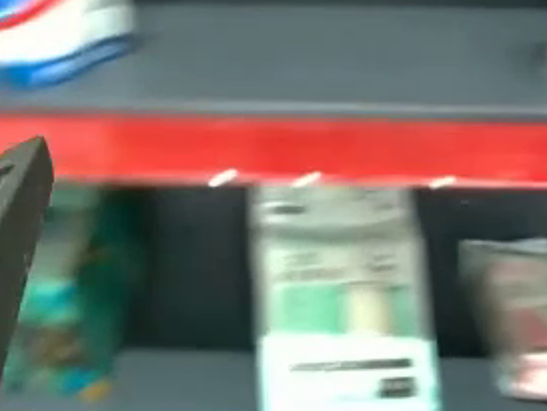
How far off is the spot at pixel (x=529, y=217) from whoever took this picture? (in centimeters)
81 cm.
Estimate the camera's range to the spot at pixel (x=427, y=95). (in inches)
16 in.
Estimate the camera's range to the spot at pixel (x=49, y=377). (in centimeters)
67 cm.
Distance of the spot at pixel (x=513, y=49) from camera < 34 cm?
No.
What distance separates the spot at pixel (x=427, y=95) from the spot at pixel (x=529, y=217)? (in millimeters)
458 mm.
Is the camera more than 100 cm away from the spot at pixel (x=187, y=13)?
No.
